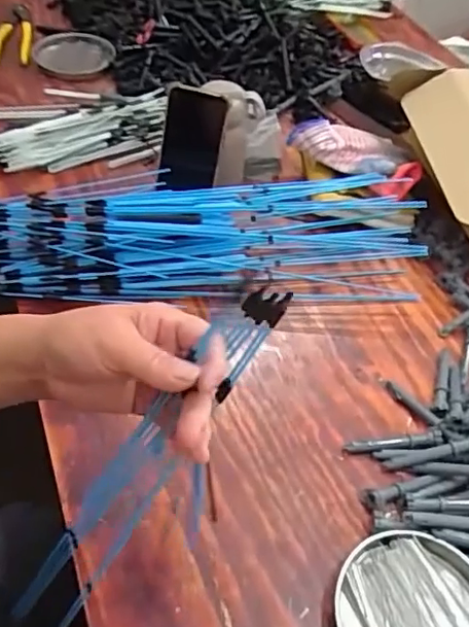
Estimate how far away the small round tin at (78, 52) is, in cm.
102.1
